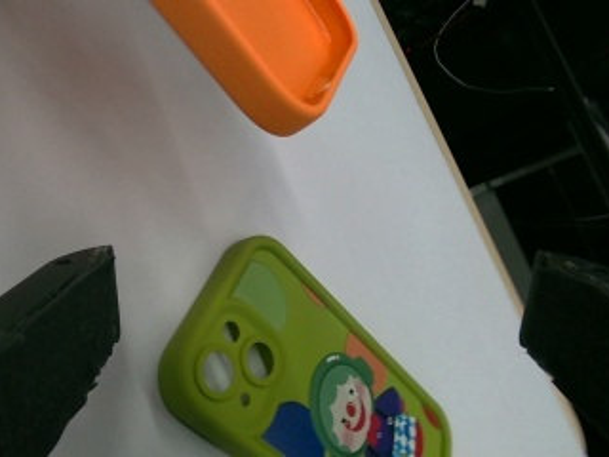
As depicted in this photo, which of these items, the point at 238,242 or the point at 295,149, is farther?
the point at 295,149

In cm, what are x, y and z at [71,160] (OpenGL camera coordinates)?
(-7.6, 2.2, -13.0)

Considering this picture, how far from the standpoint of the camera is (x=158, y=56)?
0.573 feet

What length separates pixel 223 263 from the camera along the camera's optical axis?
0.503ft

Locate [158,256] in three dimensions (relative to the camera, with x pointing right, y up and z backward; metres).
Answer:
(-0.051, -0.010, -0.141)

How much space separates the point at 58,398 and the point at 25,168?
0.275 ft

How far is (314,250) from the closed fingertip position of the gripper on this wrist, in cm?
9.2

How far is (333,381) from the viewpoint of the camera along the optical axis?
166 millimetres

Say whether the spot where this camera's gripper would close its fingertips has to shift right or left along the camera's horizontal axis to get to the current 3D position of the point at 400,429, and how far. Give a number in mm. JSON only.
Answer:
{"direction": "right", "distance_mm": 41}

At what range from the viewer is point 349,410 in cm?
16.6

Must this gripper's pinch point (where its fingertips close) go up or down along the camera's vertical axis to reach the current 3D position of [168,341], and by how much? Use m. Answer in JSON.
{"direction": "down", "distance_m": 0.030}

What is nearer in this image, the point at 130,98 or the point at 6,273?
the point at 6,273

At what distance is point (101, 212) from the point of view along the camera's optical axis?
131 millimetres

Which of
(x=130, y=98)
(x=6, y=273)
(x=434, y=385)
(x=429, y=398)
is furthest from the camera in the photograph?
(x=434, y=385)

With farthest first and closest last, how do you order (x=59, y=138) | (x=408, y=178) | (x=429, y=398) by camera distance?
(x=408, y=178)
(x=429, y=398)
(x=59, y=138)

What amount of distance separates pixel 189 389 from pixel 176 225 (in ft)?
0.193

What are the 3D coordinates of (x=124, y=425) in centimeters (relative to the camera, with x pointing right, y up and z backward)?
(-5.1, -5.6, -11.3)

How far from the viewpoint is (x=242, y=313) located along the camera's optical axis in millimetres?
143

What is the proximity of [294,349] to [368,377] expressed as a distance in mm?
45

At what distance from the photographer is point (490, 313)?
338mm

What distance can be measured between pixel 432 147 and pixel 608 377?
33.4 centimetres

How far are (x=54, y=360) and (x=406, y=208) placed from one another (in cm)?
26.3

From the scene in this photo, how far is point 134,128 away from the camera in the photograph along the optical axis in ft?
0.498

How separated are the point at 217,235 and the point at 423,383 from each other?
0.480 feet

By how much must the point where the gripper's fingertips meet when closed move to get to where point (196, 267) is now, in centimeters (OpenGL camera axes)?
(-4.1, -0.8, -3.7)

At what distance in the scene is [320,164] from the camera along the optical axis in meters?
0.237

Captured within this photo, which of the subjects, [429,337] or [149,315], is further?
[429,337]
